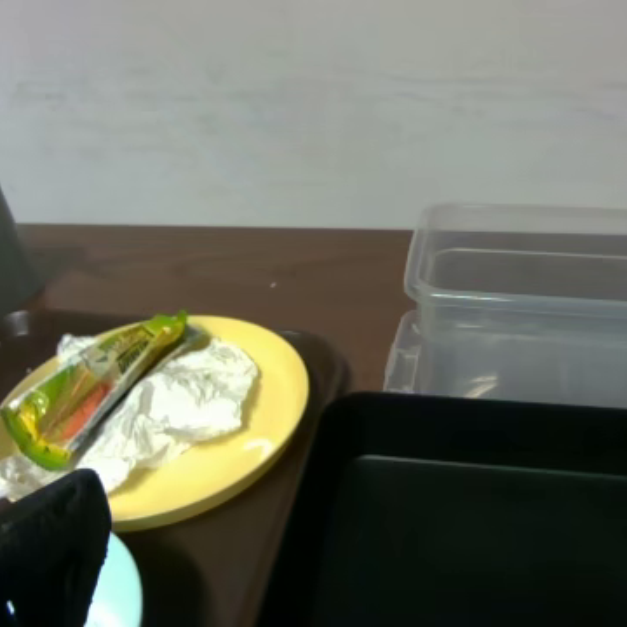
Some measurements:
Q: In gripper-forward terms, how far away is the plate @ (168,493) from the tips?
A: Roughly 6.2 in.
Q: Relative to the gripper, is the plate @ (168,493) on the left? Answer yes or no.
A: Yes.
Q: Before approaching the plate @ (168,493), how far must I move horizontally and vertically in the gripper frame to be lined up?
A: 4.3 in left; 5.5 in down.
